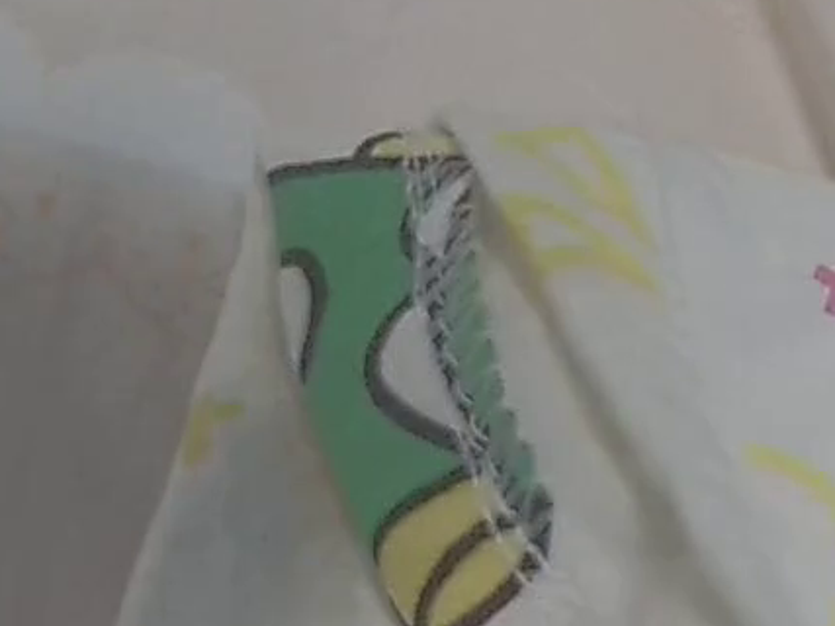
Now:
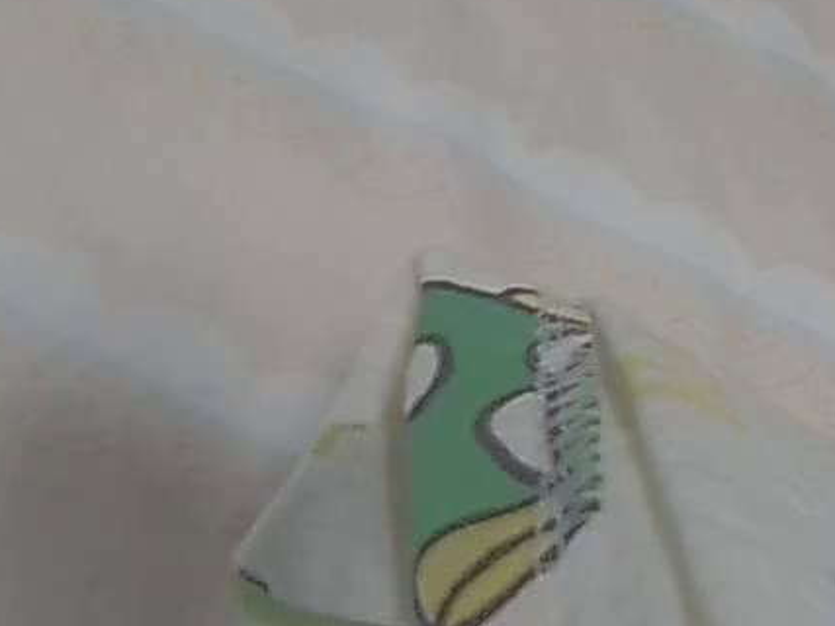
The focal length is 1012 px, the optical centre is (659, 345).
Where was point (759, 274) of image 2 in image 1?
out of view
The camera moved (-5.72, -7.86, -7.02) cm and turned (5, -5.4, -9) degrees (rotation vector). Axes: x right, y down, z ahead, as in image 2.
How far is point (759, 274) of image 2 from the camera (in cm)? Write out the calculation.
Same point in image 1: out of view, so can't triangulate
Depth by eye ≈ 22.9 cm
